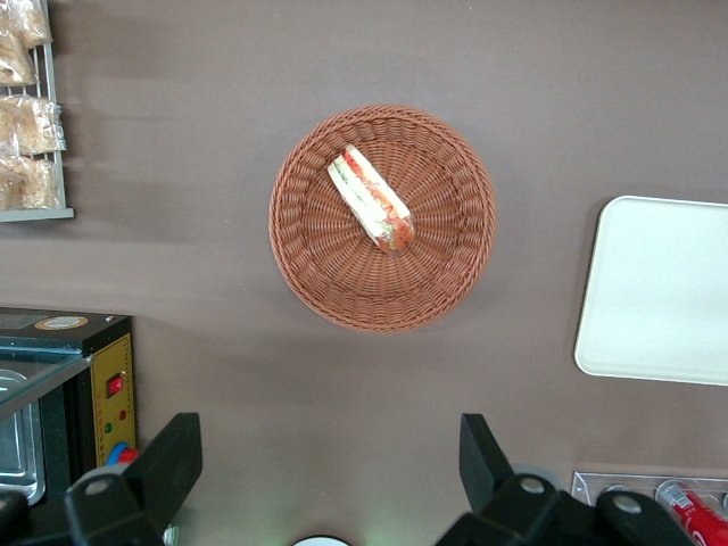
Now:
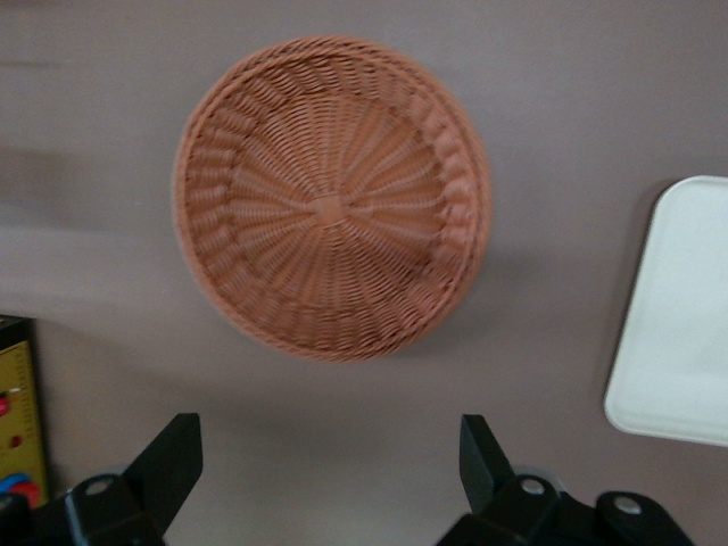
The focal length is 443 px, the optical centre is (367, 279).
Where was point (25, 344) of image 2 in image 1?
[128, 336]
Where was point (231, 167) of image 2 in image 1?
[305, 193]
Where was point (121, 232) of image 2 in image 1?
[212, 244]
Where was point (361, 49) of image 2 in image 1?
[408, 114]
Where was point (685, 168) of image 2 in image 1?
[617, 190]
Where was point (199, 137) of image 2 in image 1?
[292, 171]
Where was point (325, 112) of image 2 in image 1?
[377, 154]
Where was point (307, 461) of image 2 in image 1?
[356, 418]
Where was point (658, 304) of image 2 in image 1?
[605, 282]
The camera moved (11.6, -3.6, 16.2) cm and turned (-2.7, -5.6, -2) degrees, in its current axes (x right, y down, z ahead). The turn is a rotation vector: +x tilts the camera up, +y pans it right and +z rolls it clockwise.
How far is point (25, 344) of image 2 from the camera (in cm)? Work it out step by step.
Match in image 1: (128, 336)
Lens distortion: small
Corrected for the turn = (128, 336) rotated by (2.7, 5.6, 2) degrees = (181, 306)
Shift in x = 181 - 25 = 156 px
Pixels from centre = 181 - 367 = -186 px
Depth = (focal length * move right - pixels from centre * move ahead) / shift = (443 * 11.6 - (-186) * 16.2) / 156 = (5138.8 - (-3013.2)) / 156 = 8152 / 156 = 52.3 cm
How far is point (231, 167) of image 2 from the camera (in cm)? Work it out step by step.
Match in image 1: (305, 193)
Lens distortion: small
Corrected for the turn = (305, 193) rotated by (2.7, 5.6, 2) degrees = (352, 171)
Shift in x = 352 - 231 = 121 px
Pixels from centre = 352 - 367 = -15 px
Depth = (focal length * move right - pixels from centre * move ahead) / shift = (443 * 11.6 - (-15) * 16.2) / 121 = (5138.8 - (-243)) / 121 = 5381.8 / 121 = 44.5 cm
